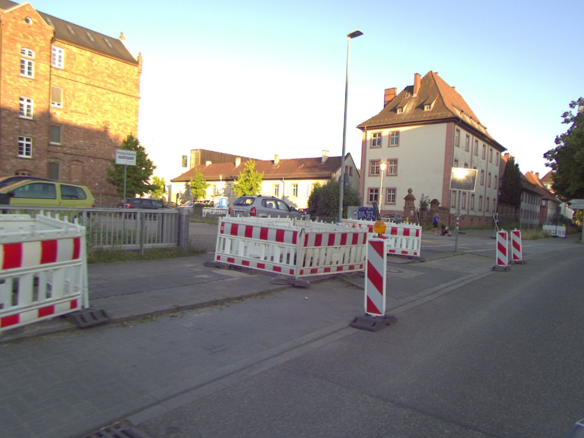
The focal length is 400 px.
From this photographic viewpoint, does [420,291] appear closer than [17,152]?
Yes

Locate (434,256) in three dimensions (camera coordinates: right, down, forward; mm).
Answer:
(5100, 1295, 14890)

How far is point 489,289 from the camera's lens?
30.1ft

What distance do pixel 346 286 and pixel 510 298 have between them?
314 centimetres

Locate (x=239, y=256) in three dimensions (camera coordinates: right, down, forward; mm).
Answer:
(-1147, 804, 8785)

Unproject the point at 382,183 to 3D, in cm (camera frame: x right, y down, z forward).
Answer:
(1075, -411, 4935)

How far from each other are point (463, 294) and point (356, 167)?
163ft

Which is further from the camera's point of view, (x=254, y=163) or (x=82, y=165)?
(x=254, y=163)

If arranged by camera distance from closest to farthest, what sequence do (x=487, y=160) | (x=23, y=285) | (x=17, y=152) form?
(x=23, y=285), (x=17, y=152), (x=487, y=160)

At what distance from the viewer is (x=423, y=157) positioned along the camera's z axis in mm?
46281

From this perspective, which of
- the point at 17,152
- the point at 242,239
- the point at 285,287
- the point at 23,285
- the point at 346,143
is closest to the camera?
the point at 23,285

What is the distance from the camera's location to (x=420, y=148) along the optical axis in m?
46.5

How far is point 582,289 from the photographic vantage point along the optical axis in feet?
31.3

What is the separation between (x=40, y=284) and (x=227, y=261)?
147 inches

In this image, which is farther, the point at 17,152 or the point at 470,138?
the point at 470,138

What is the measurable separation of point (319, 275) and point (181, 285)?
10.3 ft

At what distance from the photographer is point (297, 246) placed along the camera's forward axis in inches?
320

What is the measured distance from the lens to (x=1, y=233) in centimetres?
584

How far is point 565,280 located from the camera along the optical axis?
35.6 feet

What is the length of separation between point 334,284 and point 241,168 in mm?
60485

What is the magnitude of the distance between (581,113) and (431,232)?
18513 mm

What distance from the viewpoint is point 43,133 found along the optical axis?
39.6 meters

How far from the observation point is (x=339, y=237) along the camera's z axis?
8.55 meters
